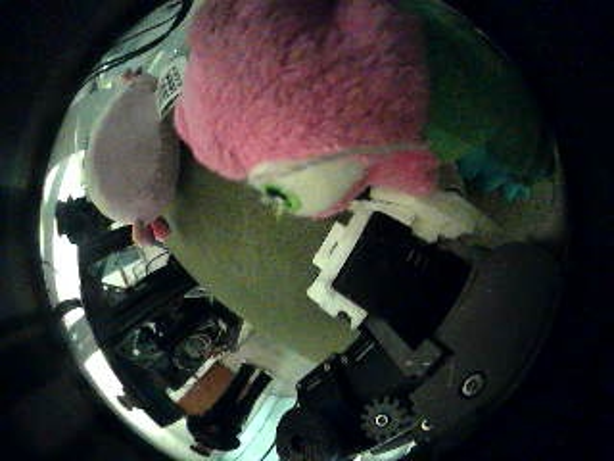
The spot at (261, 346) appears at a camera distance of 1.073 metres.
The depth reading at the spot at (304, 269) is 0.095 metres.
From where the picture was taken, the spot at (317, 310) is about 0.104 metres away.
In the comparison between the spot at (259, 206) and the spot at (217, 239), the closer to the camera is the spot at (259, 206).
